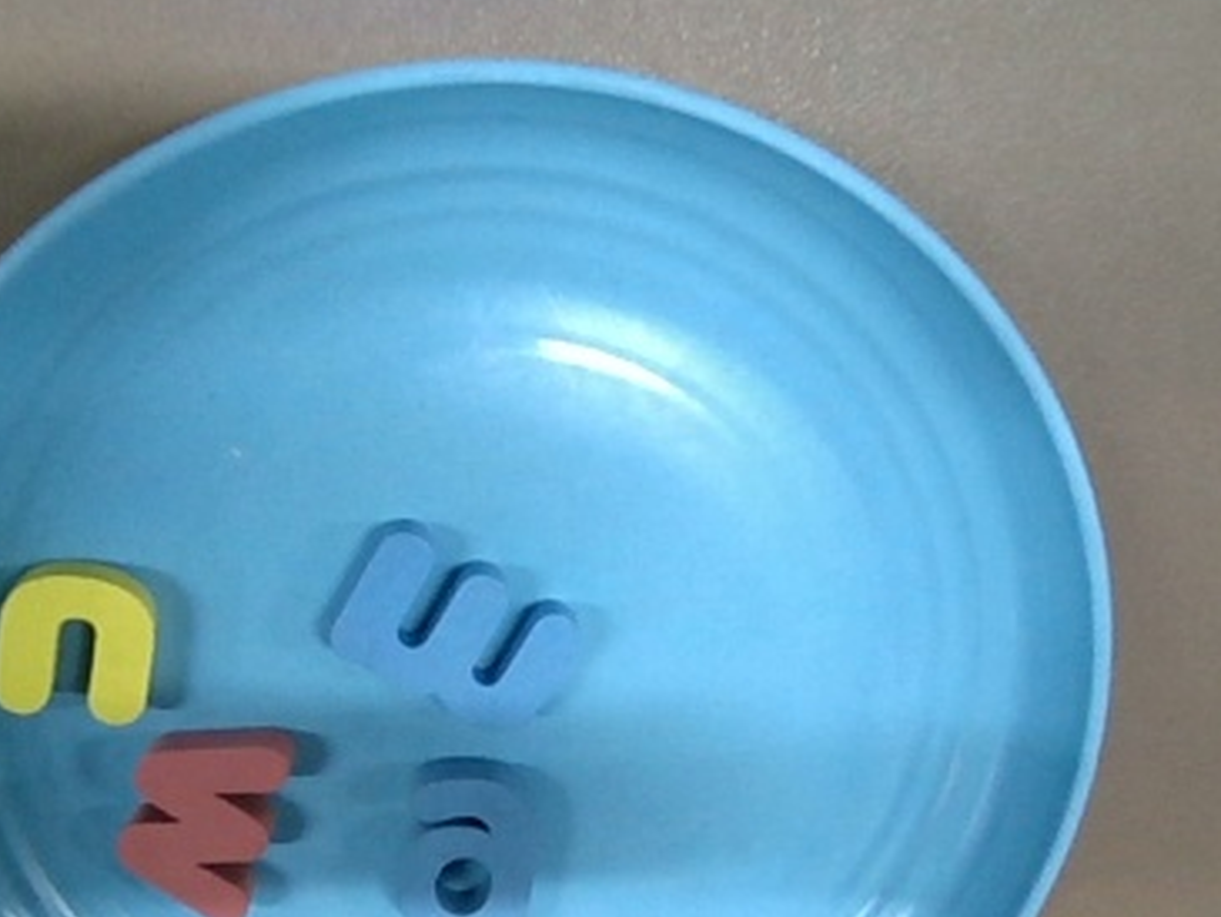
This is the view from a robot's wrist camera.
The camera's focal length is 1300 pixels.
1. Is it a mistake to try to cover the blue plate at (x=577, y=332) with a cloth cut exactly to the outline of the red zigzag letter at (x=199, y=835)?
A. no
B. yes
B
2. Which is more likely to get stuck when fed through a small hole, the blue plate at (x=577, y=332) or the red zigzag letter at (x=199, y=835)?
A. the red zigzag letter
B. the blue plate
B
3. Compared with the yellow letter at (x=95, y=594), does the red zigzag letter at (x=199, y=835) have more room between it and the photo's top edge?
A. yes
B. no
A
